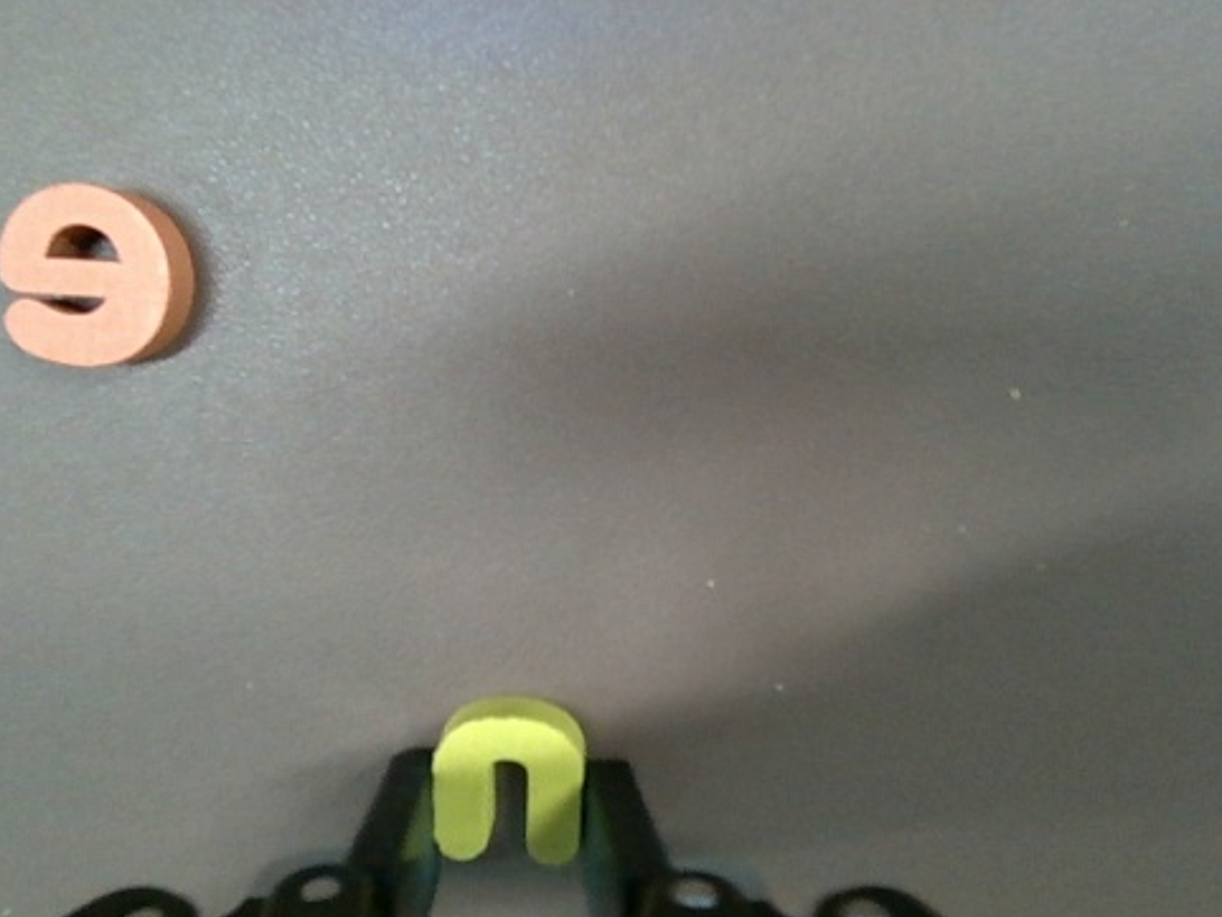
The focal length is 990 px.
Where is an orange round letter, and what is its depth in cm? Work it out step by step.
Pixel: (92, 275)
Opposite edges: (96, 186), (96, 367)
Apparent size = 367 − 186 = 181 px
Real size ≈ 2.5 cm
Depth = focal length × real size ÷ apparent size = 990 × 2.5 ÷ 181 = 13.7 cm
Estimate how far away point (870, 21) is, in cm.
13.4
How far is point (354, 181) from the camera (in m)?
0.14
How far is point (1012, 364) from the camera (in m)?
0.14
